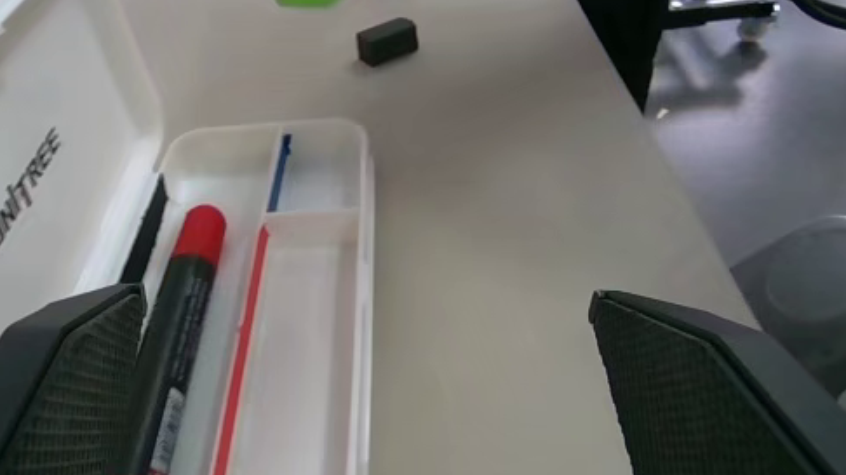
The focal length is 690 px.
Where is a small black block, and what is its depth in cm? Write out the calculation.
Position in the image: (383, 42)
Edges: (359, 51), (415, 31)
Size in the image = √((415 - 359)² + (51 - 31)²) = 59 px
Physical size ≈ 2.9 cm
Depth = focal length · physical size / size in the image = 690 · 2.9 / 59 = 33.9 cm
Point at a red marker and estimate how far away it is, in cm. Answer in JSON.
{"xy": [167, 352], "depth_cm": 20.8}
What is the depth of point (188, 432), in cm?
20.1
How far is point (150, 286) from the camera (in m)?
0.23
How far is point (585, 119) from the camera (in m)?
0.30
